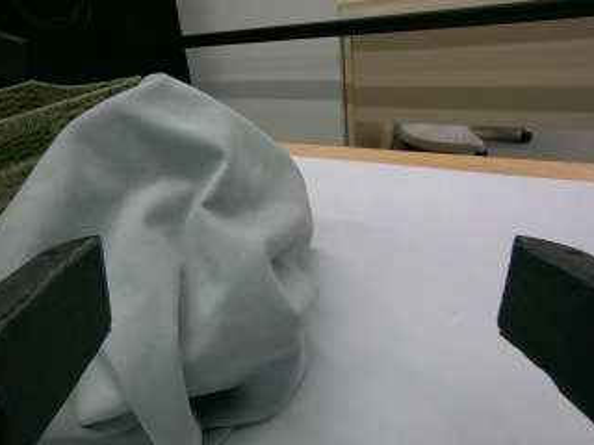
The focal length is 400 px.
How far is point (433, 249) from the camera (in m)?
0.314
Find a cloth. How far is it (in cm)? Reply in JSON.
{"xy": [162, 177], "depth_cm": 19.2}
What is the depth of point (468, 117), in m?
1.370
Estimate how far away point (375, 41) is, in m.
1.390
